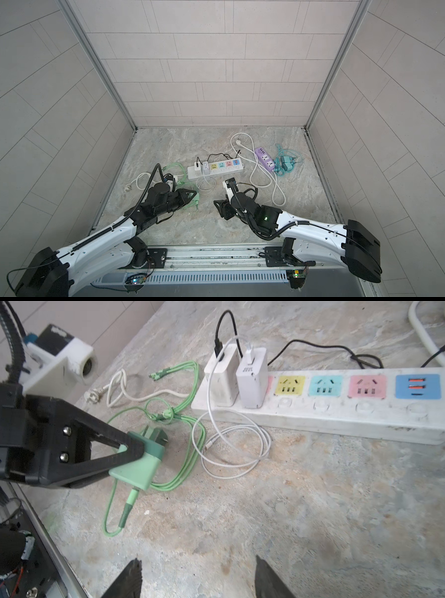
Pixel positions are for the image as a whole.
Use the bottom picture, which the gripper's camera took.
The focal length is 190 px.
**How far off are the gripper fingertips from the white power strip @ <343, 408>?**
Estimated at 243 millimetres.

